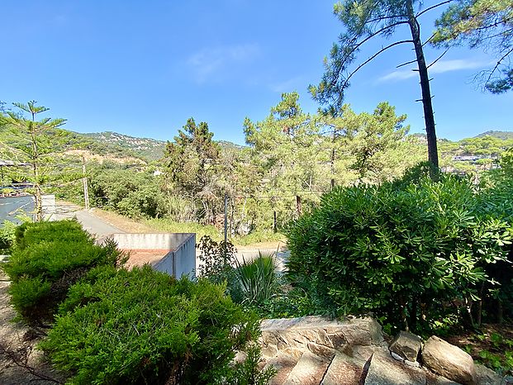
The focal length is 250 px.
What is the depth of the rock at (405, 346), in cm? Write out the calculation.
Opposite edges: (389, 345), (417, 358)
Physical size ≈ 19.4 cm
Apparent size = sqrt((417 - 389)^2 + (358 - 345)^2) = 31 px
Distance = focal length * physical size / apparent size = 250 * 19.4 / 31 = 156.5 cm
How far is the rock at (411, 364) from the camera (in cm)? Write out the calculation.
Opposite edges: (404, 362), (420, 364)
Physical size ≈ 9.8 cm
Apparent size = sqrt((420 - 404)^2 + (364 - 362)^2) = 16 px
Distance = focal length * physical size / apparent size = 250 * 9.8 / 16 = 153.1 cm
